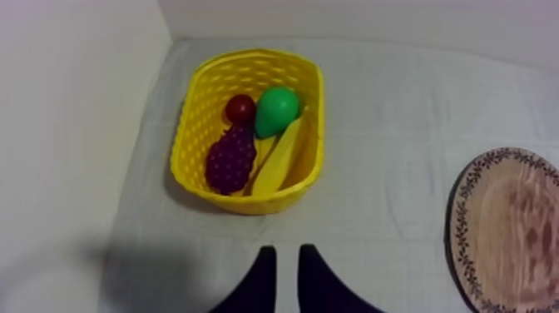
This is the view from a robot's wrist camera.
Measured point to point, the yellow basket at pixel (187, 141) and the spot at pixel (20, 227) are 24.6 cm apart.
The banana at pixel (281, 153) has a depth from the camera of 44.5 cm.
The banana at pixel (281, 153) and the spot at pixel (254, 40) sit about 29.3 cm from each other.
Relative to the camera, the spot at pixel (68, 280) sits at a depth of 35.2 cm.
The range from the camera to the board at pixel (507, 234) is 40.1 cm.
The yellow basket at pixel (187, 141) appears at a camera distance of 41.4 cm.
